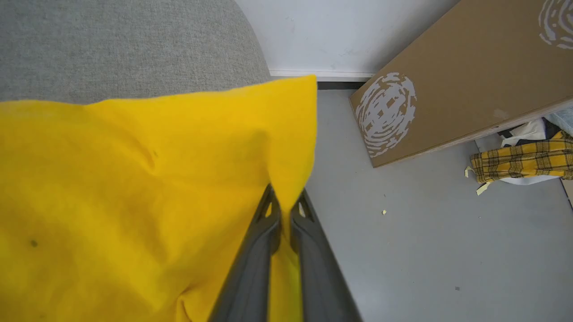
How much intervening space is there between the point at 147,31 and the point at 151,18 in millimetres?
17

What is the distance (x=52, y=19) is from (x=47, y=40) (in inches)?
0.87

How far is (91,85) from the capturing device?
14.8cm

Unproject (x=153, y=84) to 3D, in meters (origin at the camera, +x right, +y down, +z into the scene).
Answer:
(-0.101, -0.057, 0.168)

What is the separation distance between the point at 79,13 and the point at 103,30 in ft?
0.080

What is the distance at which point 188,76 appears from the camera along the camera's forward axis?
0.184 meters

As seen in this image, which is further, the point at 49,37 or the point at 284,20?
the point at 284,20

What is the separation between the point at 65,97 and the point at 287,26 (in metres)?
0.430

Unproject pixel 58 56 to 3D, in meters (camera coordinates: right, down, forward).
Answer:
(-0.157, -0.071, 0.146)

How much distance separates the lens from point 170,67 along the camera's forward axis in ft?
0.588

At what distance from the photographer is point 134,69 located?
16.5 centimetres

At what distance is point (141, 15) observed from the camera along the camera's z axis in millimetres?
185

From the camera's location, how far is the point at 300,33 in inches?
19.43

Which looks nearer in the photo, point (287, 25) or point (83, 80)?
point (83, 80)

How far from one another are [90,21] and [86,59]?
0.128ft

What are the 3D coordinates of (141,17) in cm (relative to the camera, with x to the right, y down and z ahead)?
(-12.3, -12.2, 18.5)

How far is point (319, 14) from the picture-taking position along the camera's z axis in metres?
0.456

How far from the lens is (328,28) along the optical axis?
1.650ft

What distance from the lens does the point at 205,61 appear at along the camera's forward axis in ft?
0.645

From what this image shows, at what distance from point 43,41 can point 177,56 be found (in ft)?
0.289
